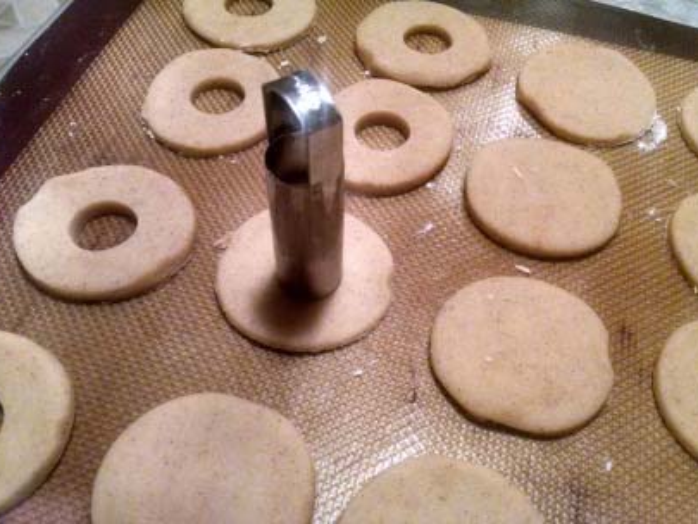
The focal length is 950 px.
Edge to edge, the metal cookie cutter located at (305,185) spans 2 centimeters.
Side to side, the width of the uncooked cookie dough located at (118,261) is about 7 centimeters.
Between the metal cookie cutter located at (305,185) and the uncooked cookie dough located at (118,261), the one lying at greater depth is the uncooked cookie dough.
